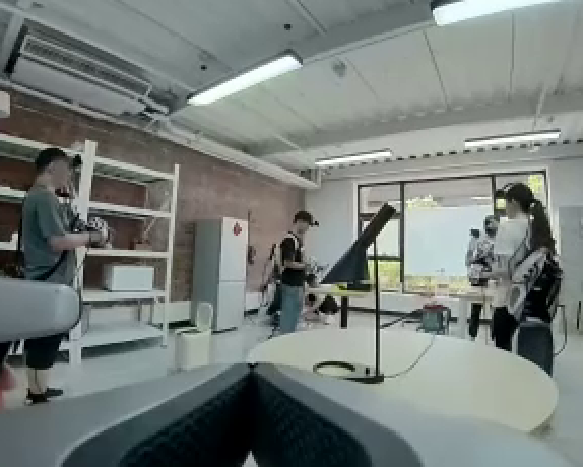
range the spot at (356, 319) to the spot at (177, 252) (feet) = 9.4
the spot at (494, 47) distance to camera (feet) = 6.7
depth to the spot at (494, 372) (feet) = 2.7
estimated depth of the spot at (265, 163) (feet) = 15.1
